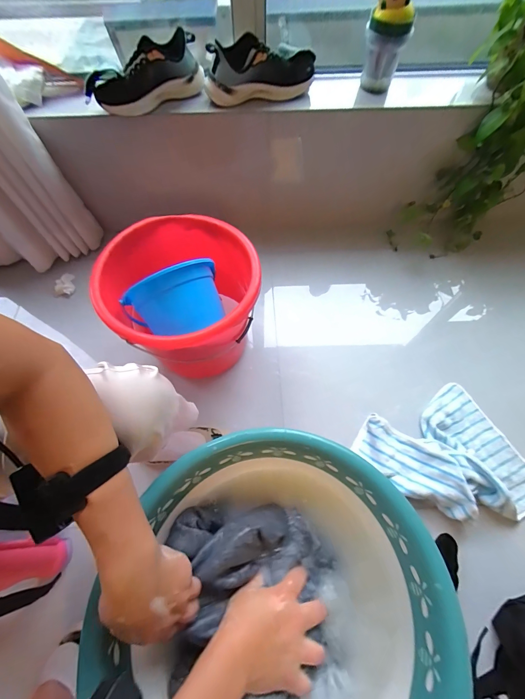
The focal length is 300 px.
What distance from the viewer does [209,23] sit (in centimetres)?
101.1

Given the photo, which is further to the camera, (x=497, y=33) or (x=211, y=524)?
(x=497, y=33)

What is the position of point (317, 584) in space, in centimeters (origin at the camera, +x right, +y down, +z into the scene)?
(7.0, 30.1, 37.9)

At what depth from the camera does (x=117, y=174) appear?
90.6 cm

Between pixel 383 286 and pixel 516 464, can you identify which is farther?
pixel 383 286

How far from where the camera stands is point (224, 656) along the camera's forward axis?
0.982ft

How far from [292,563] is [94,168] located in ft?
3.556

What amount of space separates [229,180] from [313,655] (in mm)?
1200

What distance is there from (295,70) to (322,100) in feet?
0.423

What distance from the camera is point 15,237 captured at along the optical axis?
35.00 inches

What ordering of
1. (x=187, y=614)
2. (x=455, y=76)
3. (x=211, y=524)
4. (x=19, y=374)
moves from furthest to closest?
(x=455, y=76) > (x=211, y=524) > (x=187, y=614) > (x=19, y=374)

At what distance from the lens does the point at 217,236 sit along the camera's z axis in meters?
0.688

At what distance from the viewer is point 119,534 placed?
0.255m

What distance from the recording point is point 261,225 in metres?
1.137

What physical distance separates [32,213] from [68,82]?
35.3 centimetres

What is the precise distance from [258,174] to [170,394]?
937 mm

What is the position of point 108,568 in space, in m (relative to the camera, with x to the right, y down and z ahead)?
(-0.129, 0.183, 0.247)

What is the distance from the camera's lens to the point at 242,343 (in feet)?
2.365

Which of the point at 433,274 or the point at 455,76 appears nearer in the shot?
the point at 455,76

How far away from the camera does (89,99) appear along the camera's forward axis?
0.712m

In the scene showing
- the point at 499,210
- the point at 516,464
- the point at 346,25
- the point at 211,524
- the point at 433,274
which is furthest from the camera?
the point at 433,274

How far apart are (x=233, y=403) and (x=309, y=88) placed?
0.923 metres

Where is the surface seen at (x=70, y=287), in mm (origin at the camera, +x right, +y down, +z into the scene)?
(-621, -202, 955)
